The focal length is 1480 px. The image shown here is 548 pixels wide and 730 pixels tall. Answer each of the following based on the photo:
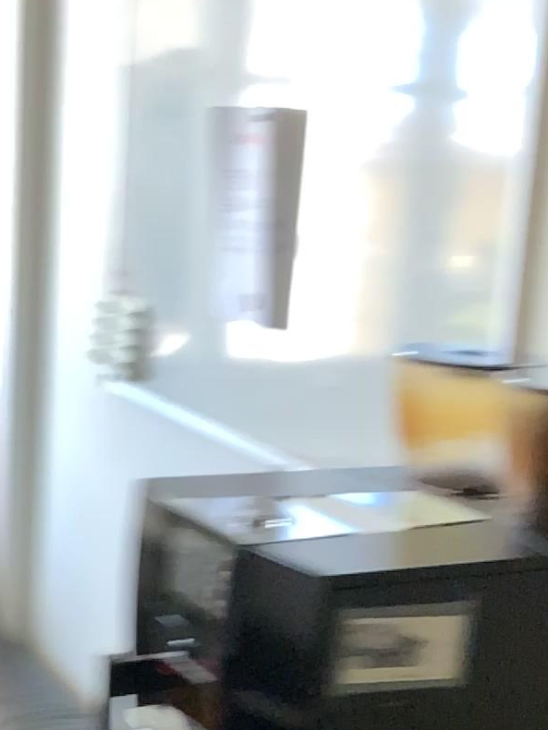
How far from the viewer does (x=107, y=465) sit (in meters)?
2.48

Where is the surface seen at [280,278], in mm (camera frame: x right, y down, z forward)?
(8, -110, 1913)

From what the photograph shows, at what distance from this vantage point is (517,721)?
1076 mm

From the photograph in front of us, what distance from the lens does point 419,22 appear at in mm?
1621

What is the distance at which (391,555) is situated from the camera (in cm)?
106

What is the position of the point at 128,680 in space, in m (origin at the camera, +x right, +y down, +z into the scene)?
(-0.11, 0.25, 1.14)

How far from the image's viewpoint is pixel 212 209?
6.83 ft

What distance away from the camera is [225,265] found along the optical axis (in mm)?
2048

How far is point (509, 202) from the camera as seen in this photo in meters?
1.50

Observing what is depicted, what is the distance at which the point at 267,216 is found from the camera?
1939mm

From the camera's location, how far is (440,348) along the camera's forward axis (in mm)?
1593
